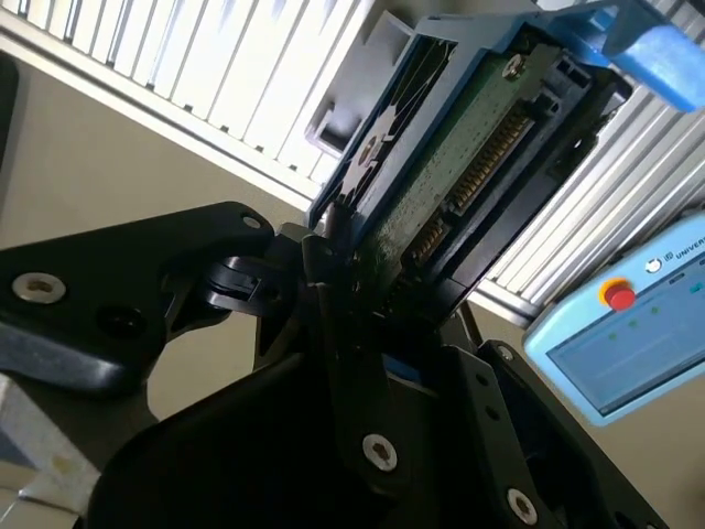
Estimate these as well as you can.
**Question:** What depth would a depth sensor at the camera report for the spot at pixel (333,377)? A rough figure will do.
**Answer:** 8 cm

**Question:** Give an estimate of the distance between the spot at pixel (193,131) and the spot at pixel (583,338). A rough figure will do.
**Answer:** 52 cm

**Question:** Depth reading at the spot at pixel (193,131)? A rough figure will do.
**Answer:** 47 cm

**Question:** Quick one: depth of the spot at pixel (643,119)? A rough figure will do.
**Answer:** 44 cm

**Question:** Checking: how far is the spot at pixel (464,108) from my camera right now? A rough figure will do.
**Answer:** 11 cm

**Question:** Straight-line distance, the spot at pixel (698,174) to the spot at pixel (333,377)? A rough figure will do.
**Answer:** 55 cm

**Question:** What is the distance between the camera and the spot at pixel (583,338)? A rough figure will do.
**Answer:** 53 cm

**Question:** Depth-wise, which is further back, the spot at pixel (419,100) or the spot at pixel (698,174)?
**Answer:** the spot at pixel (698,174)

